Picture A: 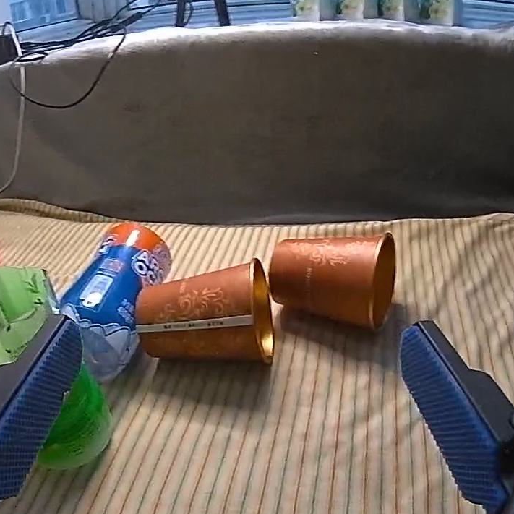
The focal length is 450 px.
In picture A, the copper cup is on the right.
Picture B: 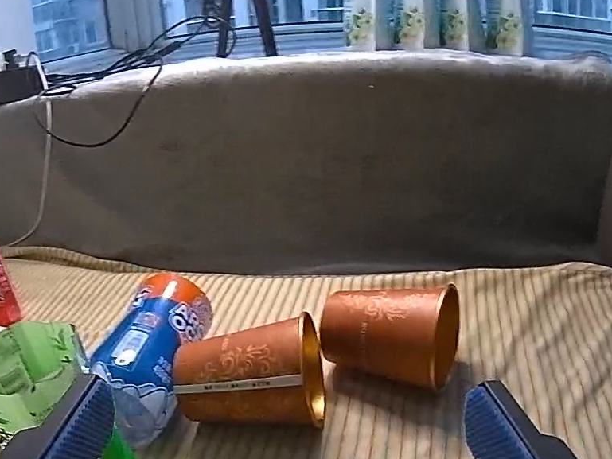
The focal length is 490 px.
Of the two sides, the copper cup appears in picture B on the right.
